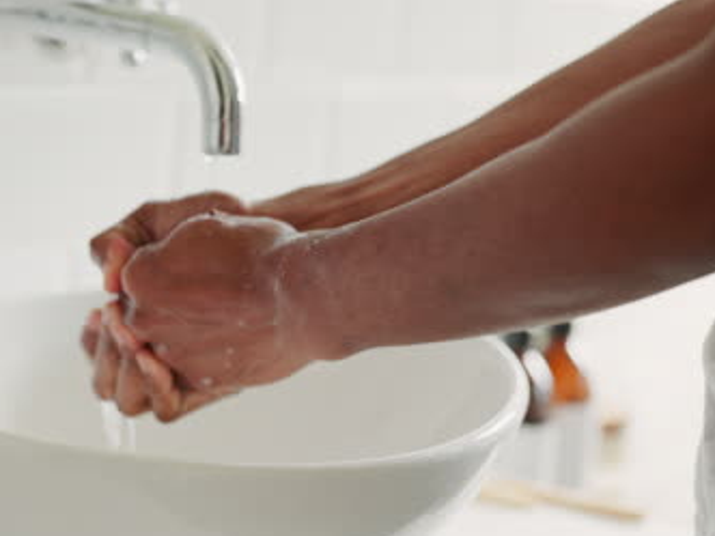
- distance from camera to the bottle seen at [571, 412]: 200.0 centimeters
